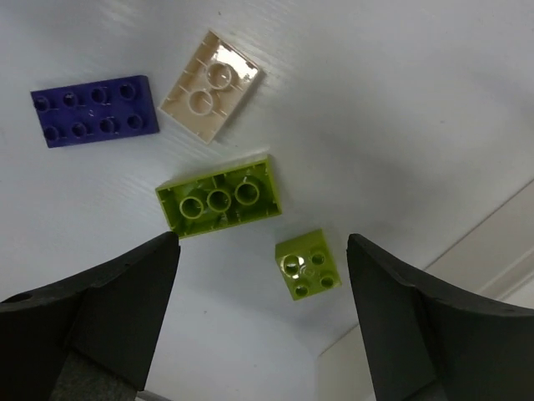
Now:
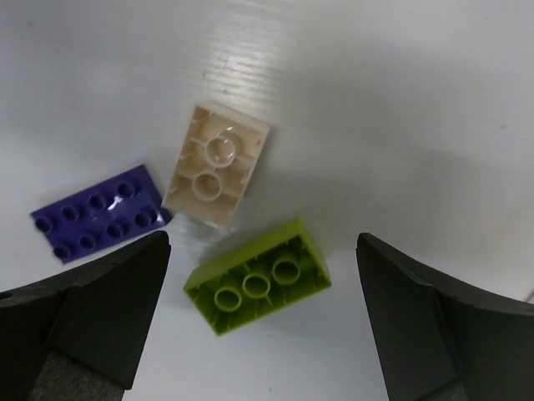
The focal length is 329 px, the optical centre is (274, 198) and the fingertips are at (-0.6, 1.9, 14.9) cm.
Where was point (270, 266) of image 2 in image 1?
[235, 187]
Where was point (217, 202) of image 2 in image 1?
[205, 118]
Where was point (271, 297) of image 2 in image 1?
[229, 215]
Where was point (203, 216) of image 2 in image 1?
[190, 127]
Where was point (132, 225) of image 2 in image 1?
[124, 124]
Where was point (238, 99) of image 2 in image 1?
[241, 41]
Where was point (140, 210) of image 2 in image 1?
[134, 112]
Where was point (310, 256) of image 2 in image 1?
[270, 185]
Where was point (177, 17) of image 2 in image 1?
out of view
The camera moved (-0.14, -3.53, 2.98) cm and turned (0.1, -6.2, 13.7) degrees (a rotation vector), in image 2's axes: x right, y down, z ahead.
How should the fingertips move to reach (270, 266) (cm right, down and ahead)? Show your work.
In image 1: (235, 187)
Lens distortion: small
Corrected for the turn = (235, 187) rotated by (-0.1, 6.2, -13.7) degrees = (269, 193)
Shift in y = 193 - 266 = -73 px
Pixels from centre = 193 - 198 = -5 px
Depth = (focal length · move down - pixels from centre · move ahead) / shift = (329 · (-3.53) - (-5) · 2.98) / (-73) = (-1161.37 - (-14.9)) / (-73) = -1146.47 / (-73) = 15.7 cm
Right of the camera = (x - centre x) · depth / focal length = (270 - 274) · 15.7 / 329 = -0.2 cm
Down from the camera = (y - centre y) · depth / focal length = (266 - 198) · 15.7 / 329 = 3.2 cm
From the fingertips = (right, down, depth) - fingertips = (-0.2, 3.2, 15.7) - (-0.6, 1.9, 14.9) = (0.4, 1.3, 0.8) cm
Would closing now pinch that exact spot? maybe
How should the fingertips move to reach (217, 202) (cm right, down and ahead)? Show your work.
In image 1: (205, 118)
Lens distortion: small
Corrected for the turn = (205, 118) rotated by (-0.1, 6.2, -13.7) degrees = (225, 134)
Shift in y = 134 - 202 = -68 px
Pixels from centre = 134 - 198 = -64 px
Depth = (focal length · move down - pixels from centre · move ahead) / shift = (329 · (-3.53) - (-64) · 2.98) / (-68) = (-1161.37 - (-190.72)) / (-68) = -970.65 / (-68) = 14.3 cm
Right of the camera = (x - centre x) · depth / focal length = (217 - 274) · 14.3 / 329 = -2.5 cm
Down from the camera = (y - centre y) · depth / focal length = (202 - 198) · 14.3 / 329 = 0.2 cm
From the fingertips = (right, down, depth) - fingertips = (-2.5, 0.2, 14.3) - (-0.6, 1.9, 14.9) = (-1.9, -1.7, -0.6) cm
Would closing now pinch that exact spot? maybe
